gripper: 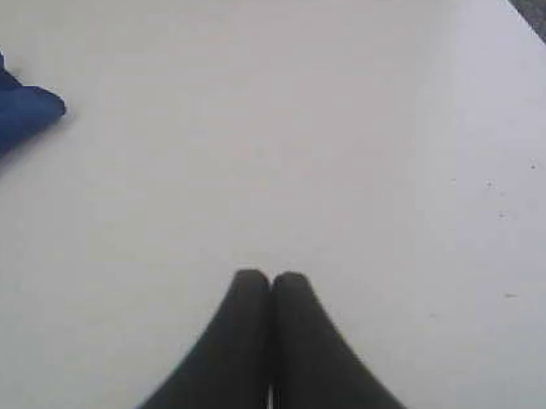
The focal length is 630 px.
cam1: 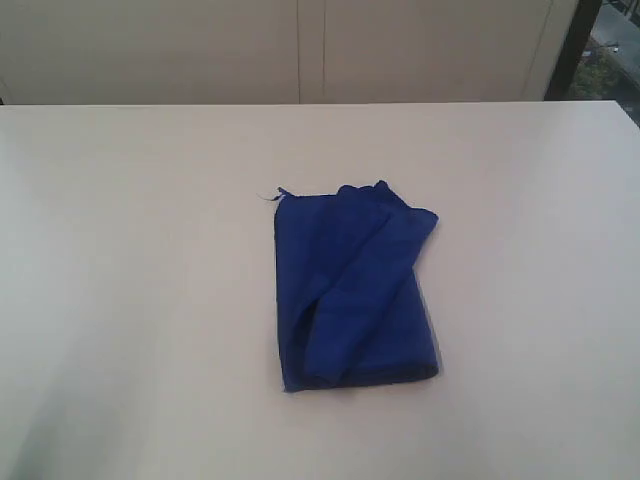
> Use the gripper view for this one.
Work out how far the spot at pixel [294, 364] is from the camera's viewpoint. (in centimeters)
Maybe 8.6 cm.
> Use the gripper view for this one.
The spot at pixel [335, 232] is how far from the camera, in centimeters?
About 35.8 cm from the camera.
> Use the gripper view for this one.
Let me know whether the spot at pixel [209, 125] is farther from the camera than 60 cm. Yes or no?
No
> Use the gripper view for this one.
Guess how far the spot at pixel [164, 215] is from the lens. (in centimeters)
36.3 cm from the camera.
